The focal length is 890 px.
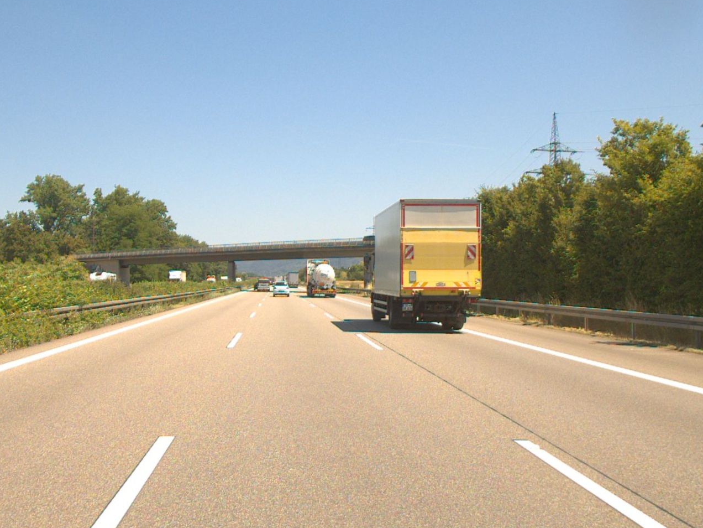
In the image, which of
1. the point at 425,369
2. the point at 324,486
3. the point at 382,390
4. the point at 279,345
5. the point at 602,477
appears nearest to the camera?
the point at 324,486

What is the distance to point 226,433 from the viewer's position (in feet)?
29.1

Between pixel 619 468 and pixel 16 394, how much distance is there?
7799mm

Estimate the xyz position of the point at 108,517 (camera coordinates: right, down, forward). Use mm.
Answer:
(-1558, 1551, 5632)

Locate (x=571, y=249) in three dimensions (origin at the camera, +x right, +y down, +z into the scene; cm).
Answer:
(966, -61, 3994)

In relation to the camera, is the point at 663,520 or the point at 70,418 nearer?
the point at 663,520

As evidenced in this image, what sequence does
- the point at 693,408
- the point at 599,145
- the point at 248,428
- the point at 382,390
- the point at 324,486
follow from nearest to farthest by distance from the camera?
1. the point at 324,486
2. the point at 248,428
3. the point at 693,408
4. the point at 382,390
5. the point at 599,145

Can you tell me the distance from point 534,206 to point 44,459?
4089 cm

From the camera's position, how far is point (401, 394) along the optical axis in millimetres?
12258

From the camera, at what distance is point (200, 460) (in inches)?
298

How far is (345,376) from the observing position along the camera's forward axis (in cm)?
1434

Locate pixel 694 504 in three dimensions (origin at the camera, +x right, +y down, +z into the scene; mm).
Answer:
(2396, 1599, 6368)

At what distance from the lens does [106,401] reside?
11.0m

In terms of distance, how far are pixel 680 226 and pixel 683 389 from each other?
16776mm

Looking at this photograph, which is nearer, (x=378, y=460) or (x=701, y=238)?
(x=378, y=460)

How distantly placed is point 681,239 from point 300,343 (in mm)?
13691

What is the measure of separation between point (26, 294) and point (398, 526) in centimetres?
1799

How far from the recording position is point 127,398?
1135 centimetres

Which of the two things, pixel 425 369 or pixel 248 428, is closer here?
pixel 248 428

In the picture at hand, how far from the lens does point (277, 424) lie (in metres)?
9.50

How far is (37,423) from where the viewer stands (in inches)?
364

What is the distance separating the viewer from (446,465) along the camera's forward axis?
24.4 ft

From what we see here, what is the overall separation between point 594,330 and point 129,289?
2185 centimetres
